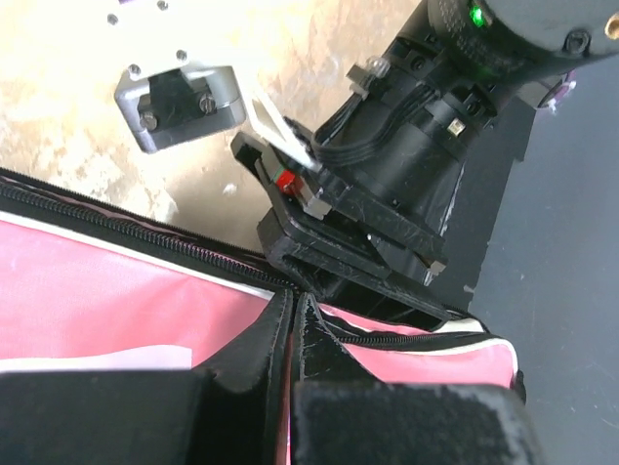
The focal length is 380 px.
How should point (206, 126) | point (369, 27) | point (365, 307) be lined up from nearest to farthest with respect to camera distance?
point (206, 126)
point (365, 307)
point (369, 27)

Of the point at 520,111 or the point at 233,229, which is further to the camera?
the point at 520,111

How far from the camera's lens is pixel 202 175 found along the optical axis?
275 millimetres

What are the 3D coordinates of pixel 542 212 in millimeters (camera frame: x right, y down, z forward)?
(231, -20, 370)

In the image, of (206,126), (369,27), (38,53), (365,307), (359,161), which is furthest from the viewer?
(369,27)

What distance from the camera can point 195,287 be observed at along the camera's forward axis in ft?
0.474

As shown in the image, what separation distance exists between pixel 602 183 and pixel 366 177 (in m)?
0.392

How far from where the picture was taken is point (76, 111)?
0.253m

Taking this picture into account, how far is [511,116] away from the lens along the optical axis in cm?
37.4

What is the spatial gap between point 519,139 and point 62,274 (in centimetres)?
39.7

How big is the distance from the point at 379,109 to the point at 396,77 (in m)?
0.014

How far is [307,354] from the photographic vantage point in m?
0.086

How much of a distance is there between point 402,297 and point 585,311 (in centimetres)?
32.0

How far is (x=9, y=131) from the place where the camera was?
0.785 feet

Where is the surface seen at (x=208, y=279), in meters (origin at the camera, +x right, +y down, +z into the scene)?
(-0.038, 0.018, 0.144)

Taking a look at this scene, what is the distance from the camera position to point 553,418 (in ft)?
1.109

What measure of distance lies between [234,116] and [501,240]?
0.301 metres

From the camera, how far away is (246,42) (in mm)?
301

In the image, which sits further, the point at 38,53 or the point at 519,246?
the point at 519,246

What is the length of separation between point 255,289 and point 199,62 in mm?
81

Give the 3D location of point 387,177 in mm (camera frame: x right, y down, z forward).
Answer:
(32, -22, 154)

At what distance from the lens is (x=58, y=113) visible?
250mm

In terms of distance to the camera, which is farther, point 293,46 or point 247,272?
point 293,46
